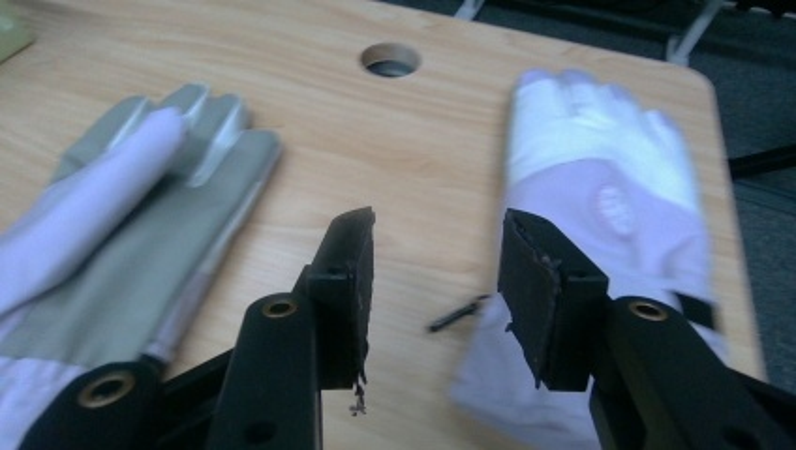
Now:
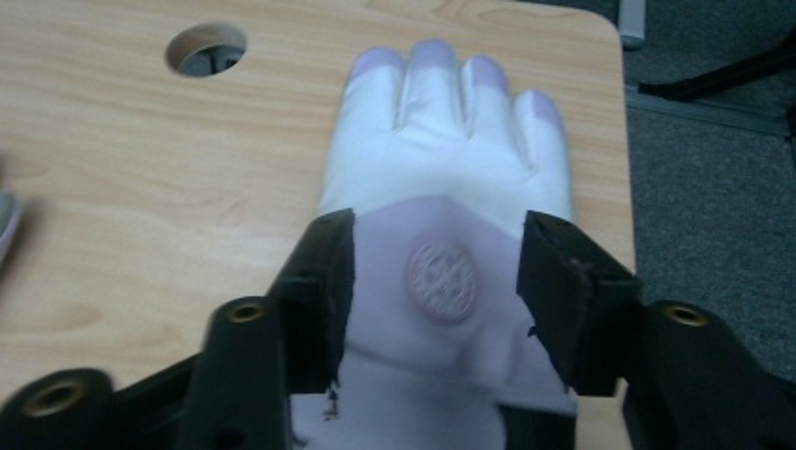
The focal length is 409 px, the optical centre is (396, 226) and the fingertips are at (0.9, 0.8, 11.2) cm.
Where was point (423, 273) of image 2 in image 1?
[603, 203]
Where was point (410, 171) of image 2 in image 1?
[585, 142]
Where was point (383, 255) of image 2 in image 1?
[574, 189]
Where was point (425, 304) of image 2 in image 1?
[605, 221]
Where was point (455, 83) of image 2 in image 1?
[604, 95]
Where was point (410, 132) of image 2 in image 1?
[579, 119]
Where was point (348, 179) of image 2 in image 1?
[537, 143]
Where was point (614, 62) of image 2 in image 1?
[707, 103]
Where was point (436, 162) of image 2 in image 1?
[603, 138]
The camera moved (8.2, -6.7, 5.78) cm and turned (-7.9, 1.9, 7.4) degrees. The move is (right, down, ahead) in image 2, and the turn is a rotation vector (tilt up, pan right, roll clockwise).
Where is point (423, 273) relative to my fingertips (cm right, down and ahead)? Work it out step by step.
In image 1: (603, 203)
Lens distortion: small
Without the rotation = (603, 203) rotated by (7.9, -1.9, -7.4) degrees = (582, 121)
Shift in x = 582 - 423 = 159 px
Pixels from centre = 582 - 396 = 186 px
Depth = (focal length * move right - pixels from centre * move ahead) / shift = (409 * 8.2 - 186 * 5.78) / 159 = (3353.8 - 1075.08) / 159 = 2278.72 / 159 = 14.3 cm
Right of the camera = (x - centre x) * depth / focal length = (423 - 396) * 14.3 / 409 = 0.9 cm
Down from the camera = (y - centre y) * depth / focal length = (273 - 226) * 14.3 / 409 = 1.6 cm
From the fingertips = (right, down, depth) - fingertips = (0.9, 1.6, 14.3) - (0.9, 0.8, 11.2) = (0.0, 0.8, 3.1) cm
Between the fingers? no
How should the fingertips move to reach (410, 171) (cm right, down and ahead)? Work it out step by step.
In image 1: (585, 142)
Lens distortion: small
Without the rotation = (585, 142) rotated by (7.9, -1.9, -7.4) degrees = (560, 59)
Shift in x = 560 - 410 = 150 px
Pixels from centre = 560 - 396 = 164 px
Depth = (focal length * move right - pixels from centre * move ahead) / shift = (409 * 8.2 - 164 * 5.78) / 150 = (3353.8 - 947.92) / 150 = 2405.88 / 150 = 16.0 cm
Right of the camera = (x - centre x) * depth / focal length = (410 - 396) * 16.0 / 409 = 0.5 cm
Down from the camera = (y - centre y) * depth / focal length = (171 - 226) * 16.0 / 409 = -2.2 cm
From the fingertips = (right, down, depth) - fingertips = (0.5, -2.2, 16.0) - (0.9, 0.8, 11.2) = (-0.4, -3.0, 4.8) cm
Between the fingers? no
